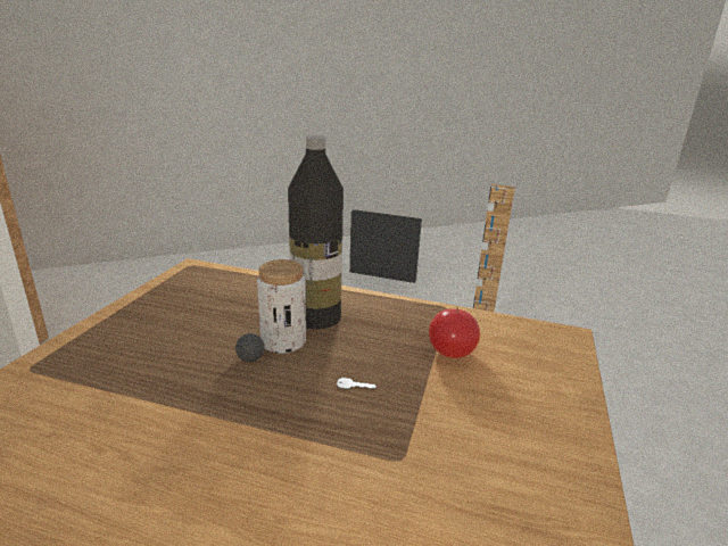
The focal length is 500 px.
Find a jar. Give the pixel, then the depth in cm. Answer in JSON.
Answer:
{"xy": [282, 305], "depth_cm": 73.1}

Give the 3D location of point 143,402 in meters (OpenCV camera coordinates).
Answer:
(-0.292, 0.171, 0.659)

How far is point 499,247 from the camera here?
85.65 inches

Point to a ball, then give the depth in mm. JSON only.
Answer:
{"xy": [249, 347], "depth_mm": 725}

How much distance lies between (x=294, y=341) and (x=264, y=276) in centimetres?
11.5

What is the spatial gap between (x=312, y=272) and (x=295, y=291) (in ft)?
0.244

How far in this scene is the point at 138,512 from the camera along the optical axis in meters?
0.506

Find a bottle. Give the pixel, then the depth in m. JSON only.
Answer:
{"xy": [317, 233], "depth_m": 0.771}

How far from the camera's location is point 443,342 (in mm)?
746

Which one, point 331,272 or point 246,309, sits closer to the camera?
point 331,272

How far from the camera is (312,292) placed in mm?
813

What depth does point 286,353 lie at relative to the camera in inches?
30.39

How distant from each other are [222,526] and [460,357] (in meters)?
0.414

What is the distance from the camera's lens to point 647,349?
96.73 inches

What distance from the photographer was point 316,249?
0.781 m

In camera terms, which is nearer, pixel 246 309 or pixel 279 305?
pixel 279 305

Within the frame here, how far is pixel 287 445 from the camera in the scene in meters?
0.598

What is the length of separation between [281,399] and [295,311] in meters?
0.135

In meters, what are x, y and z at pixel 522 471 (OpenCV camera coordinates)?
(0.183, 0.229, 0.574)

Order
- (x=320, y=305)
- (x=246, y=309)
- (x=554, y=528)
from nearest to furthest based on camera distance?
(x=554, y=528), (x=320, y=305), (x=246, y=309)
